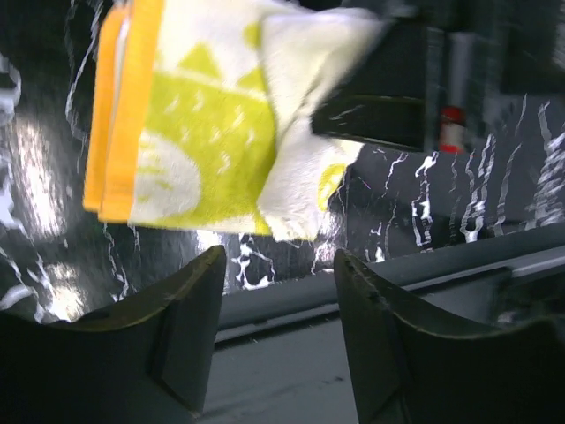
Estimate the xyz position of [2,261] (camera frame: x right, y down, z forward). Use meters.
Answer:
(-0.153, 0.025, 0.185)

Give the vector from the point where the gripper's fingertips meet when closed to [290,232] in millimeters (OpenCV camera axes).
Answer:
(6, -8, 70)

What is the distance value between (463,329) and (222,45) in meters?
0.18

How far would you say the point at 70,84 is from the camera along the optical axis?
0.18 meters

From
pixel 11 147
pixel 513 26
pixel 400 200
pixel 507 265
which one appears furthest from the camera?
pixel 507 265

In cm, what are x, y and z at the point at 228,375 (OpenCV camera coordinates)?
(-4.1, 11.9, 25.4)

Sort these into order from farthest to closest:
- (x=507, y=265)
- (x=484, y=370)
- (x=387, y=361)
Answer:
1. (x=507, y=265)
2. (x=387, y=361)
3. (x=484, y=370)

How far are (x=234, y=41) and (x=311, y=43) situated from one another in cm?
4.3

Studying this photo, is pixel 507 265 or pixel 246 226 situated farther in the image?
pixel 507 265

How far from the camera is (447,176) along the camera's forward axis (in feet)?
0.95

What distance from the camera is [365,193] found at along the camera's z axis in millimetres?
263

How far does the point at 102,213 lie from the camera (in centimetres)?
17.3

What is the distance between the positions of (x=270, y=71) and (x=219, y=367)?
0.669 feet

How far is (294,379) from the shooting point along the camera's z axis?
27.7 cm

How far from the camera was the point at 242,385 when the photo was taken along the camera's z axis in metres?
0.26

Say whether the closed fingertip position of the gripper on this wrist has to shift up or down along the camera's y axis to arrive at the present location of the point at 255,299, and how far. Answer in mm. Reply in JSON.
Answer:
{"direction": "down", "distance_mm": 43}

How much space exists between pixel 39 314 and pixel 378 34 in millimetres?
239

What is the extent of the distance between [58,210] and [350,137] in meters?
0.17

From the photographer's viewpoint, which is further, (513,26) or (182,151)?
(182,151)

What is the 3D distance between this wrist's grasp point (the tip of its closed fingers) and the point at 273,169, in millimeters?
78

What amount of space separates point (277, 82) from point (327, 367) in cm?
22.6

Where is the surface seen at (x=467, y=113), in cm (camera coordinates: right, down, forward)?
(7.5, -4.2, 14.0)

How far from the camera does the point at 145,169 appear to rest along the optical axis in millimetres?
179

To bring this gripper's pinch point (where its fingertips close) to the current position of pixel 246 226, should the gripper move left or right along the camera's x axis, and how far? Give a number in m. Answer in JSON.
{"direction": "left", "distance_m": 0.021}

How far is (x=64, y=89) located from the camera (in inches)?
6.97

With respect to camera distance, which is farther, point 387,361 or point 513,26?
point 513,26

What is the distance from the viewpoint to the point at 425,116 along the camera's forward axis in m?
0.15
